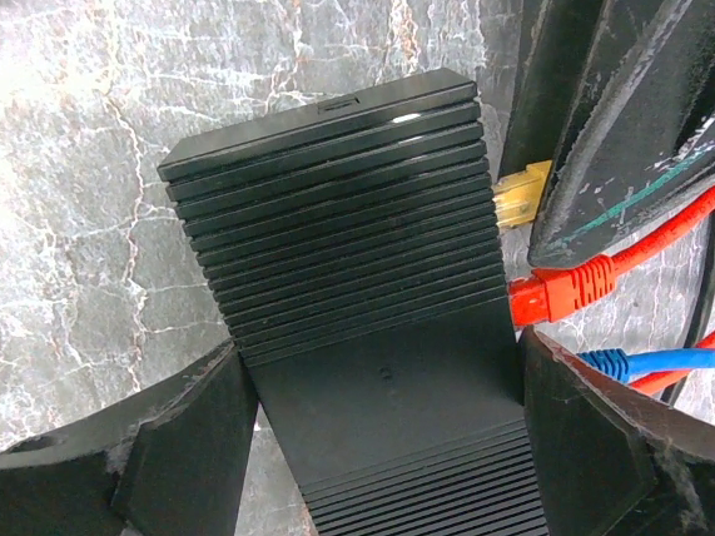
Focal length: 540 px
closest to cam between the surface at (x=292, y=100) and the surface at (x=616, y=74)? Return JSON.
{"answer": "surface at (x=616, y=74)"}
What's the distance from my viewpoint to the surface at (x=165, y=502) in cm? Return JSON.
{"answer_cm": 8.5}
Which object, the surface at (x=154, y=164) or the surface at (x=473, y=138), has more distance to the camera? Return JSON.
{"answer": "surface at (x=154, y=164)"}
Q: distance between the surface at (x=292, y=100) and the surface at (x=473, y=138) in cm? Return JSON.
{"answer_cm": 5.1}
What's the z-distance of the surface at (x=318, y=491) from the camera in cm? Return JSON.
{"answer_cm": 14.4}
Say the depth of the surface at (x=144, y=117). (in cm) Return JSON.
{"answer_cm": 12.8}
